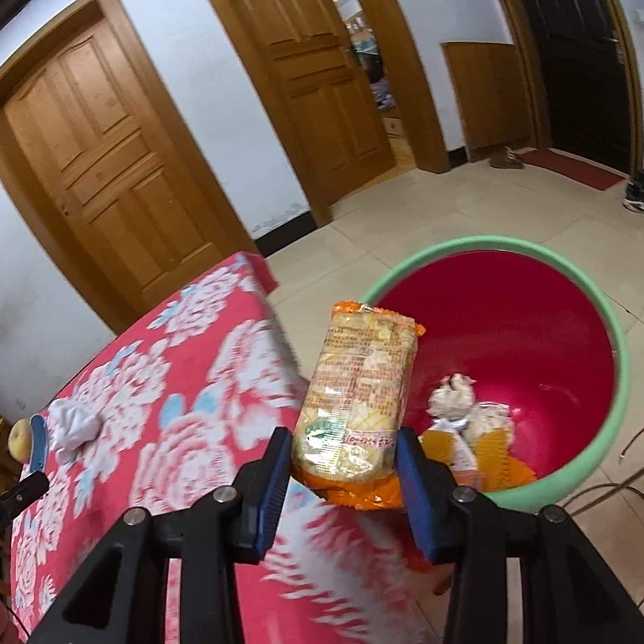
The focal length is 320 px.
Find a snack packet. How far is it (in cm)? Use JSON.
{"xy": [359, 395], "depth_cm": 12.3}
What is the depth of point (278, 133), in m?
1.24
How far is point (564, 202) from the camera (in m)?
1.14
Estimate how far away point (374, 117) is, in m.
1.71
